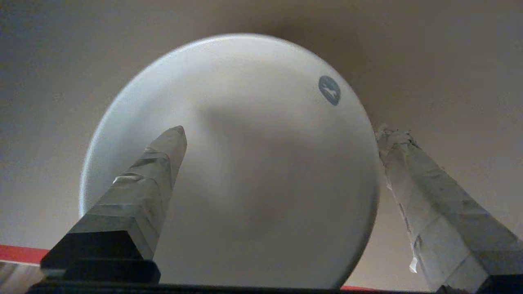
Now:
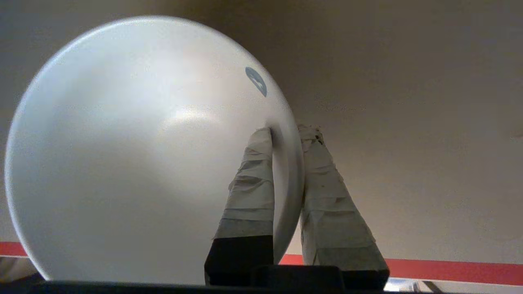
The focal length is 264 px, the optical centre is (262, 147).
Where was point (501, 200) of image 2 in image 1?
out of view
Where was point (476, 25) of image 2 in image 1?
[495, 90]
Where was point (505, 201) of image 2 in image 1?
out of view
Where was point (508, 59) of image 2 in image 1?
out of view
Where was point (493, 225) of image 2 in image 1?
out of view
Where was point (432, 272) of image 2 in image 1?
out of view
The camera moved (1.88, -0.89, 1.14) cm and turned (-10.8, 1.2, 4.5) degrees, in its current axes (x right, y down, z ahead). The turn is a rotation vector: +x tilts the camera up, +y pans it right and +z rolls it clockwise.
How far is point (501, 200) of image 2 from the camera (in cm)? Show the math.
In image 1: out of view, so can't triangulate
Depth ≈ 11.9 cm
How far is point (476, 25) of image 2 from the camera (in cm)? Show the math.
In image 1: (495, 90)
Lens distortion: small
Corrected for the turn = (495, 90) rotated by (10.8, -1.2, -4.5) degrees = (493, 17)
Parallax in x = 493 − 476 = 17 px
Pixels from centre = 493 − 262 = 231 px
Depth = (focal length × move right − pixels from centre × move ahead) ÷ parallax = (264 × 1.88 − 231 × 1.14) ÷ 17 = (496.32 − 263.34) ÷ 17 = 232.98 ÷ 17 = 13.7 cm
